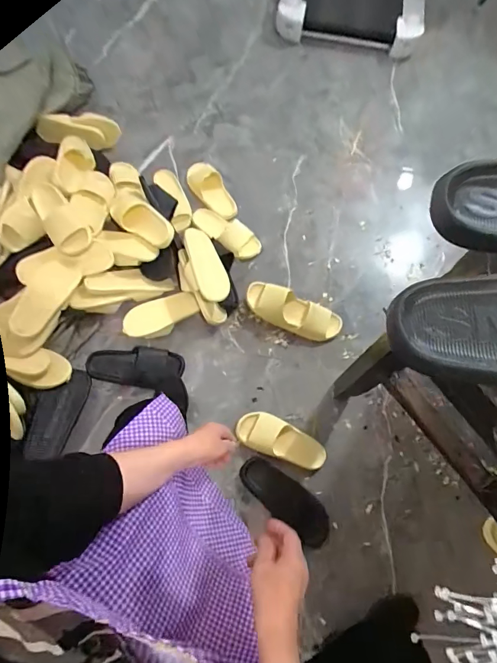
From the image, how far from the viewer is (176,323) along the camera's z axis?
127.7 centimetres

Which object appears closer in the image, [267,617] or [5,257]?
[267,617]

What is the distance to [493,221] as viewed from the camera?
1.122ft

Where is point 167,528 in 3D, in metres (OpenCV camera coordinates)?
(-0.118, 0.286, 0.585)

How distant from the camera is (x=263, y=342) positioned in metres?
1.268

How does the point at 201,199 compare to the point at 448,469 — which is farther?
the point at 201,199

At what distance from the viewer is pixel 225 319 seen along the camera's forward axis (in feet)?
4.124

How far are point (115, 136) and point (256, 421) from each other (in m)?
1.201

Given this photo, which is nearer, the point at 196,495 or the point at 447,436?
the point at 196,495

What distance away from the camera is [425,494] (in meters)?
1.125

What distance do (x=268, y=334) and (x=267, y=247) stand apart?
32.6 cm

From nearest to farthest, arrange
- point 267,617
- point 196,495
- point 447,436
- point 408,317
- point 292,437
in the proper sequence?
point 408,317
point 267,617
point 196,495
point 447,436
point 292,437

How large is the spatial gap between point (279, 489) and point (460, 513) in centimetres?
49.5

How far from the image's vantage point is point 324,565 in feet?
3.329

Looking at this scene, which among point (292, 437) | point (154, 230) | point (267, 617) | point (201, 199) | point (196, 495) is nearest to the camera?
point (267, 617)

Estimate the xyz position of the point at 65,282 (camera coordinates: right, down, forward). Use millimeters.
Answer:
(-536, -143, 1180)

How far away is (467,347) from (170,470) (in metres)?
0.429

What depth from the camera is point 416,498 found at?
1.118 m

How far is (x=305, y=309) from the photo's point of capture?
1247 mm

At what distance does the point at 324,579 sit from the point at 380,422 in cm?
45.3

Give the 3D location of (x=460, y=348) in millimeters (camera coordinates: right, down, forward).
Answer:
(162, 13, 308)

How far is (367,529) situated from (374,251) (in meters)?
0.932

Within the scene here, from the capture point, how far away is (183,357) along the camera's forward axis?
124.0cm
